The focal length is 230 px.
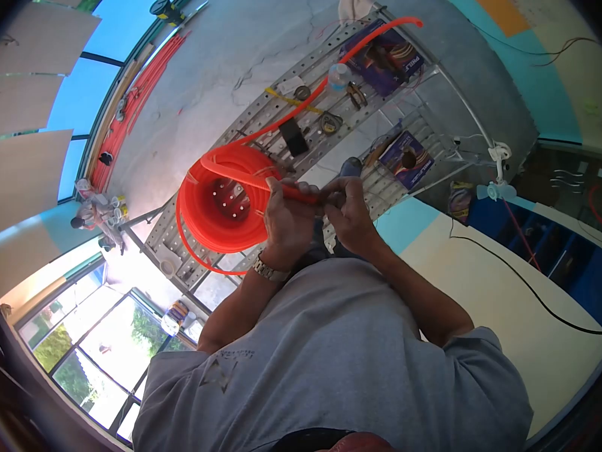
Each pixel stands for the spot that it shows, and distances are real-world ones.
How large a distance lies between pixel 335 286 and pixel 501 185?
1048 mm

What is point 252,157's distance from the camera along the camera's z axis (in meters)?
0.820

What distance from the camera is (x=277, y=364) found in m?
0.220

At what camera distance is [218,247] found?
84.1 centimetres

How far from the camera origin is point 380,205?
4.501ft

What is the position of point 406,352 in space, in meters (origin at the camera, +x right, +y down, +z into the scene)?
(0.112, 0.133, 0.199)

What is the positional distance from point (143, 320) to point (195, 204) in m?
3.994

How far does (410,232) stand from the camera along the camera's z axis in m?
1.661

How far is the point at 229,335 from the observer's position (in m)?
0.383

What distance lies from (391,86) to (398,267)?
733 millimetres

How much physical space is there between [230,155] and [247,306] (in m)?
0.576

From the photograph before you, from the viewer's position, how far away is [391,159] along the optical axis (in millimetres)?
1200

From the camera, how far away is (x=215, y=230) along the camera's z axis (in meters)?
0.836

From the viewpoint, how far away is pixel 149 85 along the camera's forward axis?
7.683 feet

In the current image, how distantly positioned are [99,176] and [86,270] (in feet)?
5.682

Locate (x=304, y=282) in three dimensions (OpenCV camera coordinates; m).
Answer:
(0.006, 0.099, 0.396)

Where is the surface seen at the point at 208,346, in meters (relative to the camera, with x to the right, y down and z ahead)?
(-0.178, 0.231, 0.375)
